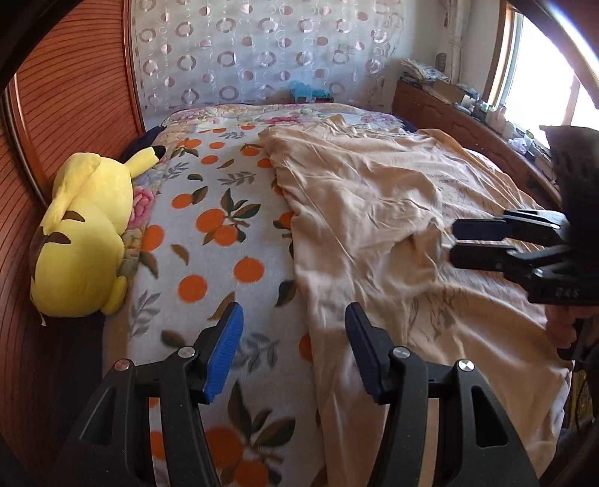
The distance separating the blanket at (210, 225) and the point at (401, 172) is roughly 19.7 cm.
For the floral quilt at (300, 116) versus the shirt at (374, 210), the deeper object is the floral quilt.
The range from the camera to the point at (401, 172) is 21.8 cm.
The camera sees the blanket at (210, 225) at a depth of 17.3 cm.
